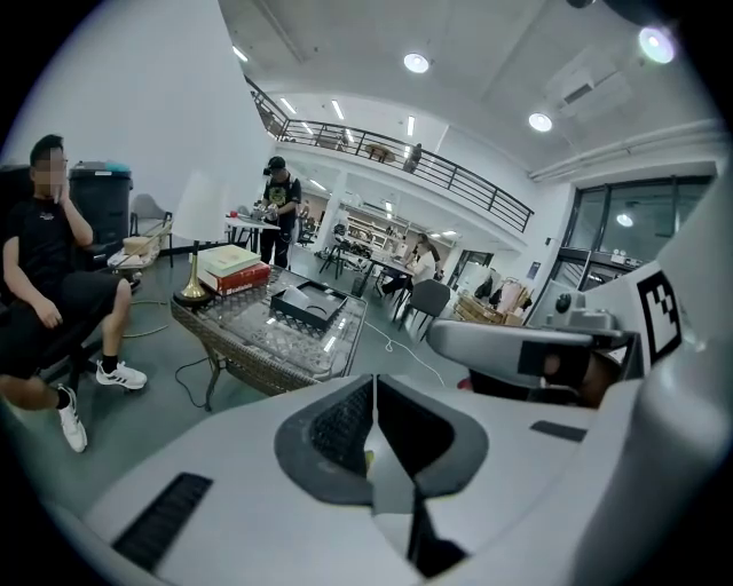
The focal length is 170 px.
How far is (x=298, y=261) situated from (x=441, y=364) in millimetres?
3134

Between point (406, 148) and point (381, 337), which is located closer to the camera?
point (381, 337)

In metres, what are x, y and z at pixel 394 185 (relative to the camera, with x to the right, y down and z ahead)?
(0.660, -2.641, 3.864)

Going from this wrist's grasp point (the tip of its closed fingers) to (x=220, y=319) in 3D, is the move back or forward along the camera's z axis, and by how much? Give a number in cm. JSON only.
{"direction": "forward", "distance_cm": 30.8}

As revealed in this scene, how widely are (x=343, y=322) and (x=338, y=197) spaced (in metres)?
4.21

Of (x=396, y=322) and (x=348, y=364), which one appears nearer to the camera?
(x=348, y=364)

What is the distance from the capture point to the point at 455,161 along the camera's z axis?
361.2 cm

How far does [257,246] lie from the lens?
1.76m

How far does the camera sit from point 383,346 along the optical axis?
177.2 cm

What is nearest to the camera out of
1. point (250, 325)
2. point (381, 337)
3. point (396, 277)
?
point (250, 325)

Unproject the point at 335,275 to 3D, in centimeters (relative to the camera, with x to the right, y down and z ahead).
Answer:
(-64.7, -34.1, 336.6)

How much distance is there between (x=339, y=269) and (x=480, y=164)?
181.78 inches

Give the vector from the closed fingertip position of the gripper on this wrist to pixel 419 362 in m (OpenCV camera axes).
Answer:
(0.537, 0.682, 1.598)

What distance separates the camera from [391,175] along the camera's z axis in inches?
149.49

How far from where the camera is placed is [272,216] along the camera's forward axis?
5.956 ft

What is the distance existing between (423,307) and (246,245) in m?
3.38

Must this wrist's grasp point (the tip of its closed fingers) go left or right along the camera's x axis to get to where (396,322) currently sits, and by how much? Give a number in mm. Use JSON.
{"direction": "right", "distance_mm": 411}

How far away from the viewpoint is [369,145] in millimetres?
3772

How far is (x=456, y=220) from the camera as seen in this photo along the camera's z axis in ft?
14.19

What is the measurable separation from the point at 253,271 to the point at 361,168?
4.43 m

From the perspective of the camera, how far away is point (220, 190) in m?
0.34

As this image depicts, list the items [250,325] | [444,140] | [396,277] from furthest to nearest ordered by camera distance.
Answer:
[444,140] > [396,277] > [250,325]

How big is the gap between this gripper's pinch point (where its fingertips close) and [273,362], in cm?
37.8

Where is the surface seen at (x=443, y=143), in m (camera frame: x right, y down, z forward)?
(2.005, -3.943, 3.518)

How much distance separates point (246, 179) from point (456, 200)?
4.58 metres

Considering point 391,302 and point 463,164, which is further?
point 463,164

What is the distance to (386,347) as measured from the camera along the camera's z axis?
178.3 centimetres
